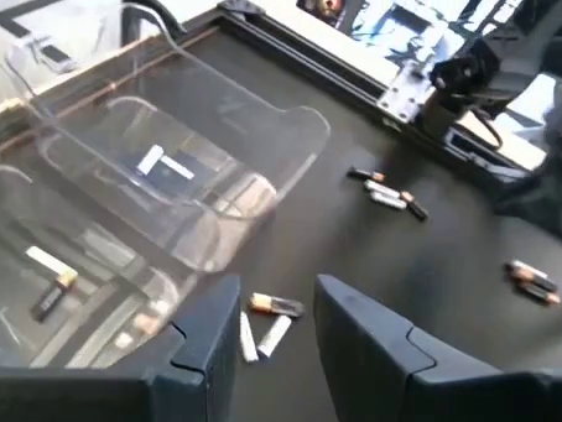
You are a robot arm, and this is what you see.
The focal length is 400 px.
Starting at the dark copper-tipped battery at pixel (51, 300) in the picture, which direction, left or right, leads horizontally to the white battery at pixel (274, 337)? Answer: right
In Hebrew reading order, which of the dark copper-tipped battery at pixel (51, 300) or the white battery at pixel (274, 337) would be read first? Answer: the white battery
